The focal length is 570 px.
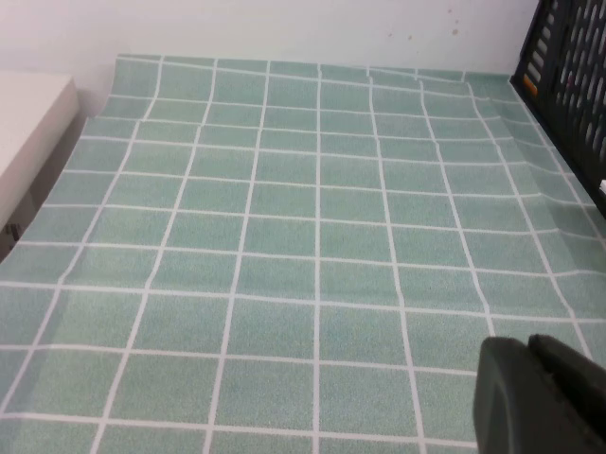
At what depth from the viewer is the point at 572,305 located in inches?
15.02

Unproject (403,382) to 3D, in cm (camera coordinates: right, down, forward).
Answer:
(5.6, 8.5, 32.6)

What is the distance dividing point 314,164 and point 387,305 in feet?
0.558

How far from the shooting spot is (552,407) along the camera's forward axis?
86 mm

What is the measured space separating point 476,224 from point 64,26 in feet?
1.498

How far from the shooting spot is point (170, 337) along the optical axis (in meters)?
0.342

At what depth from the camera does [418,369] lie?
33.4cm

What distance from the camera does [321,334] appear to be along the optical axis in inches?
13.77

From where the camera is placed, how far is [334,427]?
30.2 cm

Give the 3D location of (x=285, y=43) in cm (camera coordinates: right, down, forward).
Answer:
(-2.1, -20.2, 61.8)

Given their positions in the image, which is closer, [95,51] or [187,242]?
[187,242]

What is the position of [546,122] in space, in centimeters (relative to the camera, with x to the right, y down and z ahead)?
(23.5, -10.8, 56.5)

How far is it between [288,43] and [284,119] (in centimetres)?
11.4

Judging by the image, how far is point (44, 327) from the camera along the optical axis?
342mm

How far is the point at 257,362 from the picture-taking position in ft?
1.085

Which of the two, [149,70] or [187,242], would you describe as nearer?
[187,242]

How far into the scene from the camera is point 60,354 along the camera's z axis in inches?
12.92

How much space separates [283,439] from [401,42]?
466mm

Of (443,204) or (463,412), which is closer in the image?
(463,412)

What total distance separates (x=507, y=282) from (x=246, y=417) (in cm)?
20.2
